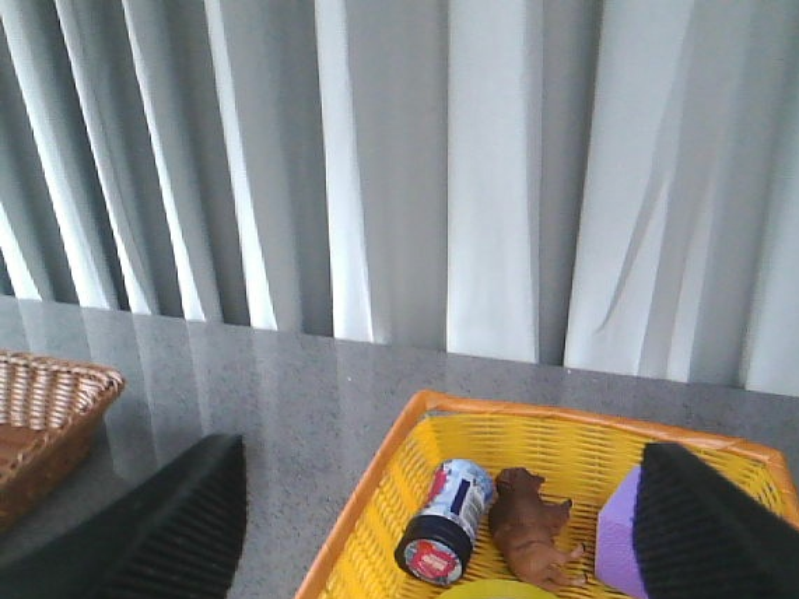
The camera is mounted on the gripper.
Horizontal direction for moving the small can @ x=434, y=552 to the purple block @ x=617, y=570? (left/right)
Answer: right
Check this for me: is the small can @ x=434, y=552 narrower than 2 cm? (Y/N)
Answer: N
